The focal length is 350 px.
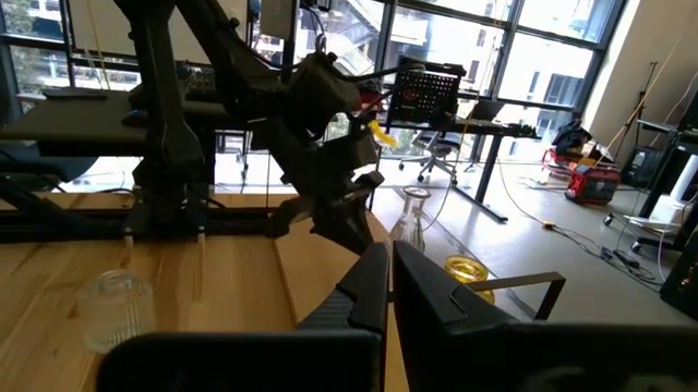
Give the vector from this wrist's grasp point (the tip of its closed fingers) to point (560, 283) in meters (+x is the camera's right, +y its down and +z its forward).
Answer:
(0.169, 0.058, 0.201)

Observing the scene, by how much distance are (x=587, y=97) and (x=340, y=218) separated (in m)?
5.416

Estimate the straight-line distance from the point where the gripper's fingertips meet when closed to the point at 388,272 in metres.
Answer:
0.026

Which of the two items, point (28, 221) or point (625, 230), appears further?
point (625, 230)

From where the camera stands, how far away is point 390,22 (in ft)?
11.302

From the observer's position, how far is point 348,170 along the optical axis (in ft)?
1.320

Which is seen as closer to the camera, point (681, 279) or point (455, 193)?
point (681, 279)

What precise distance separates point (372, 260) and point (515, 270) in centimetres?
255.6

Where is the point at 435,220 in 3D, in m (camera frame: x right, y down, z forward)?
(0.657, 0.196, 2.934)

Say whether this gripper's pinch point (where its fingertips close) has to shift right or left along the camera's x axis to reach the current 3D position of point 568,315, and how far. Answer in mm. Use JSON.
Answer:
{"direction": "right", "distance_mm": 1202}

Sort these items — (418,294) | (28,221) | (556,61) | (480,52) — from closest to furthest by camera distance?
1. (418,294)
2. (28,221)
3. (480,52)
4. (556,61)

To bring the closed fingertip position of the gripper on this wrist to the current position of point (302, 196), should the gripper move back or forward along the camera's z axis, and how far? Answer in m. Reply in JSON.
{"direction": "forward", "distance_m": 0.265}

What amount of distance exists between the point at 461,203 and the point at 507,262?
1.017 meters

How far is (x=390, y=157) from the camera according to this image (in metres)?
3.862

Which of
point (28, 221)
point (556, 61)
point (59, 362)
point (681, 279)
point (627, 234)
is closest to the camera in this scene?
point (59, 362)

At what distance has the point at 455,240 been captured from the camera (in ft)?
8.717

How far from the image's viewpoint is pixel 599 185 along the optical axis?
149.00 inches

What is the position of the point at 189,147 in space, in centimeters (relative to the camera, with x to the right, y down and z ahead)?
(-26.5, -7.8, 55.6)

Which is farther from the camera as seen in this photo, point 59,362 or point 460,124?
point 460,124

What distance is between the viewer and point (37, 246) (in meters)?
0.517

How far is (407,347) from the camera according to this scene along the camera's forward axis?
83 millimetres

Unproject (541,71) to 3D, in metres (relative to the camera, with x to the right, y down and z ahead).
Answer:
(2.275, -1.548, 4.311)

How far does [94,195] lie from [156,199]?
22.4cm

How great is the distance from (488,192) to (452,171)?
0.448m

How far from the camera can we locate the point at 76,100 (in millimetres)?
1064

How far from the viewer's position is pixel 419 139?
3.671 m

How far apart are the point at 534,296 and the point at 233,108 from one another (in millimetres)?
2209
